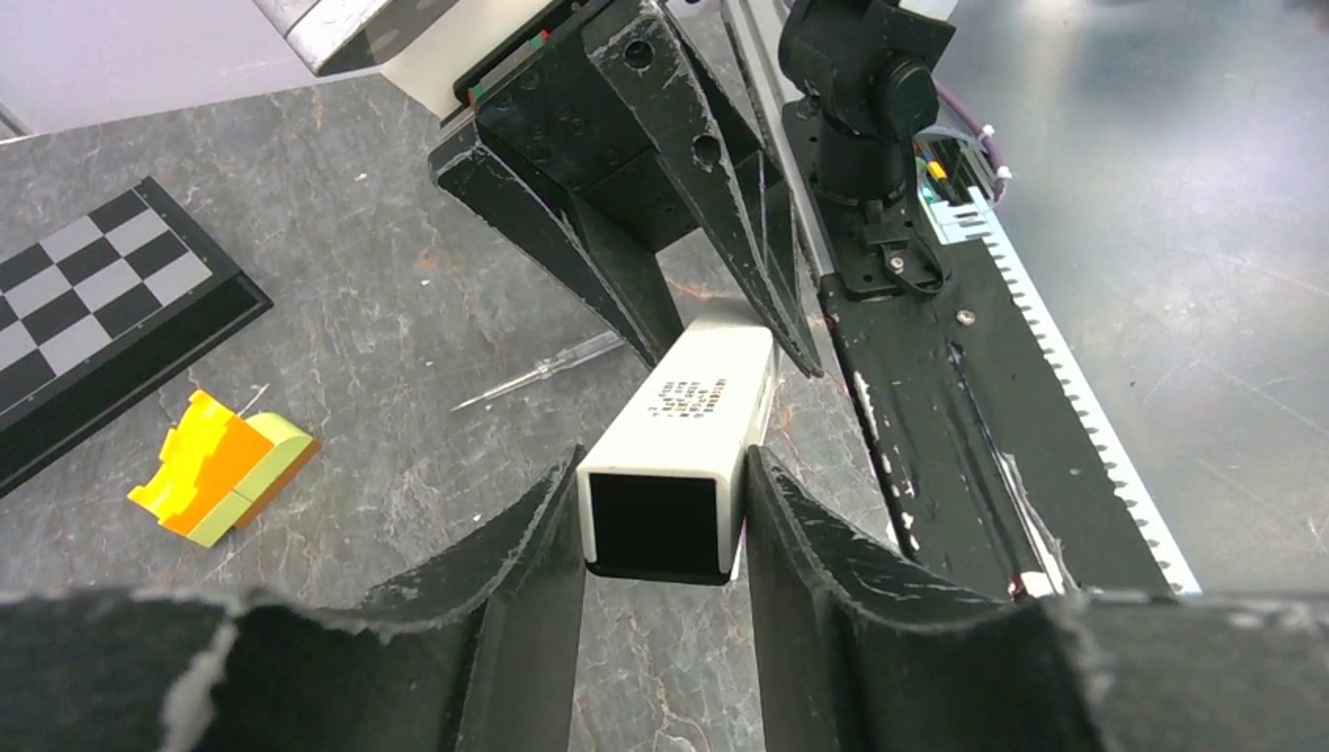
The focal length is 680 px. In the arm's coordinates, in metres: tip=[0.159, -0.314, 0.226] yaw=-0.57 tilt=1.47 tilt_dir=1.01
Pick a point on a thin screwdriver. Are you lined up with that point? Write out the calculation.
Thin screwdriver: pixel (574, 361)
Spot straight below the gripper: (666, 462)
Offset right in the image ≈ -0.091 m
Offset up in the image ≈ 0.181 m
Image right, in the arm's axes = (cos(yaw), sin(yaw)) = (cos(-0.57), sin(-0.57)) = (0.842, -0.540)
Image up, in the arm's axes = (-sin(yaw), cos(yaw)) = (0.540, 0.842)
Move = offset right · image right + offset up · image up = -0.091 · (0.842, -0.540) + 0.181 · (0.540, 0.842) = (0.021, 0.202) m
Target = tip + move = (0.159, -0.314) + (0.021, 0.202) = (0.180, -0.112) m
Distance to move = √(0.021² + 0.202²) = 0.203 m
Lined up (within 0.02 m)? 0.203 ≥ 0.02, so no
